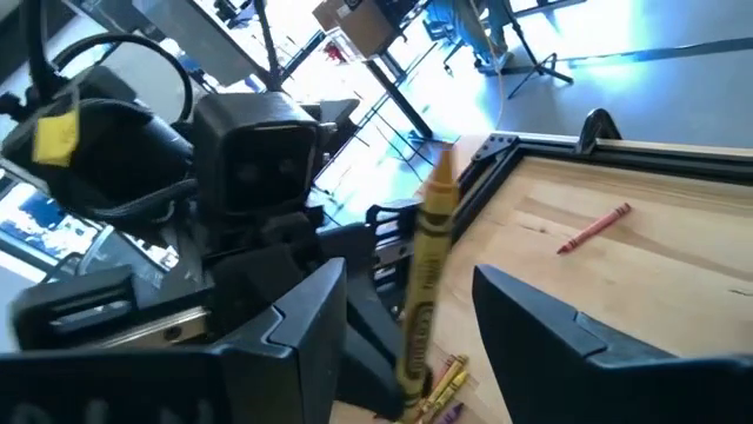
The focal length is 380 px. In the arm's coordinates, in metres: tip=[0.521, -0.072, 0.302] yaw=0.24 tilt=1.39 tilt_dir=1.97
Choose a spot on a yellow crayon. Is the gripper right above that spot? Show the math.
Yellow crayon: pixel (426, 259)
Spot straight below the gripper: (420, 277)
Gap right in the picture ~ 0.006 m
Gap up in the picture ~ -0.004 m
Picture right, in the arm's axes = (cos(yaw), sin(yaw)) = (cos(0.24), sin(0.24)) = (0.971, 0.238)
Picture up, in the arm's axes = (-sin(yaw), cos(yaw)) = (-0.238, 0.971)
Move = gap right * picture right + gap up * picture up = 0.006 * (0.971, 0.238) + (-0.004) * (-0.238, 0.971) = (0.007, -0.002) m
Target = tip + move = (0.521, -0.072) + (0.007, -0.002) = (0.528, -0.074) m
Length of the move = sqrt(0.007**2 + (-0.002)**2) = 0.007 m
Lined up (within 0.02 m)? 0.007 < 0.02, so yes
